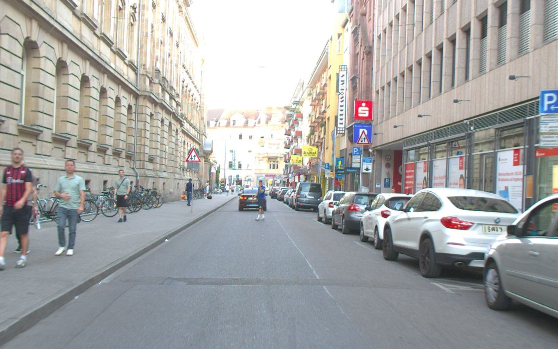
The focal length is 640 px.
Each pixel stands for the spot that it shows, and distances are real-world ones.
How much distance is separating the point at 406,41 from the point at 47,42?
19110mm

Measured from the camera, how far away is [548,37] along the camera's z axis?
59.7 ft

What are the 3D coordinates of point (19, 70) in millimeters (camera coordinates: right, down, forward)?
(-8045, -3056, 19621)

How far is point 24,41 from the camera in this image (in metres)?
20.1

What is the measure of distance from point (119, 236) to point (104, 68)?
14094mm

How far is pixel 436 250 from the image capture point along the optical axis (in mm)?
11392

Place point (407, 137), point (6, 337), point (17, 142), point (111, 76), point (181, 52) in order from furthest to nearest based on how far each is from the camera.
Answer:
point (181, 52) > point (407, 137) > point (111, 76) > point (17, 142) > point (6, 337)

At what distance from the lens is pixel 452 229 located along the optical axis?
36.4 ft

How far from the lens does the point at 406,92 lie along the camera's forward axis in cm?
3388

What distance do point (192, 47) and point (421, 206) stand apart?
6364cm

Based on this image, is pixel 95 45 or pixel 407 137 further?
pixel 407 137

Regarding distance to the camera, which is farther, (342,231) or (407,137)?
(407,137)

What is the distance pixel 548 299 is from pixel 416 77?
26085 mm

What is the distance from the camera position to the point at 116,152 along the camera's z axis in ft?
110

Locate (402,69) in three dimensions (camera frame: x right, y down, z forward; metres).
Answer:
(6.72, -5.46, 34.90)

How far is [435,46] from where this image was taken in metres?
28.7

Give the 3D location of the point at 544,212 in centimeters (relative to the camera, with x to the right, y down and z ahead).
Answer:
(352, 49, 850)

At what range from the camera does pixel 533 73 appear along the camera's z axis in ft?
60.7

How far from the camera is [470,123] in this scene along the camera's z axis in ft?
78.6

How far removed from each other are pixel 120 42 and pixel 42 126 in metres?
14.0

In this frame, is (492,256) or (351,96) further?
(351,96)

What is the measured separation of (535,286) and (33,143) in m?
17.9

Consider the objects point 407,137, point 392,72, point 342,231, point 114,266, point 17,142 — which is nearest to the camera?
point 114,266
